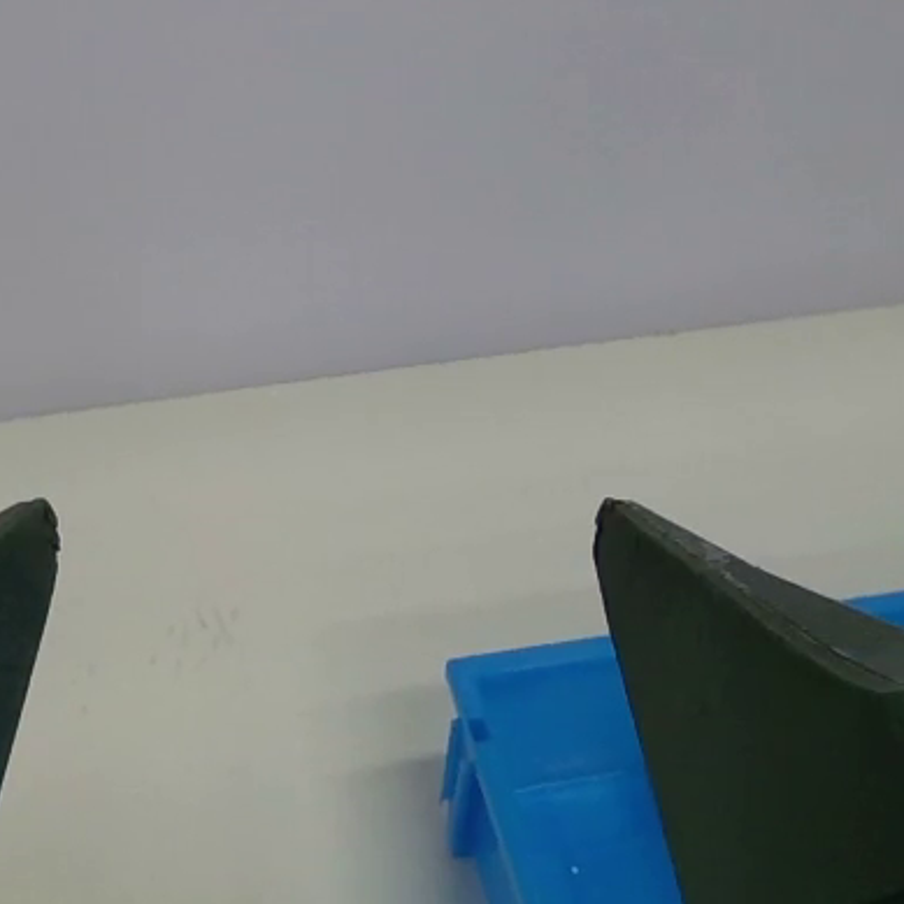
left/right shift for the blue plastic tray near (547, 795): right: 4.4 inches
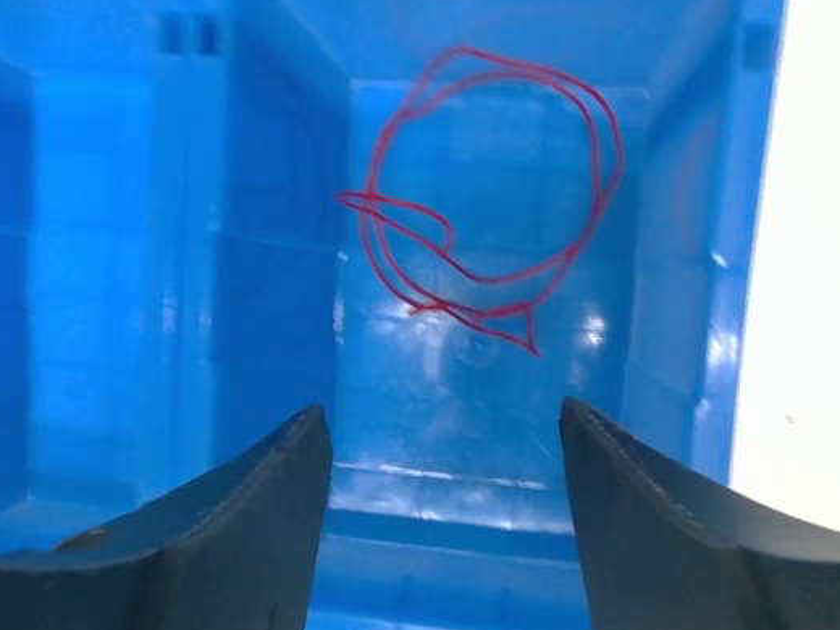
left/right shift for the blue bin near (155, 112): left: 3.1 inches
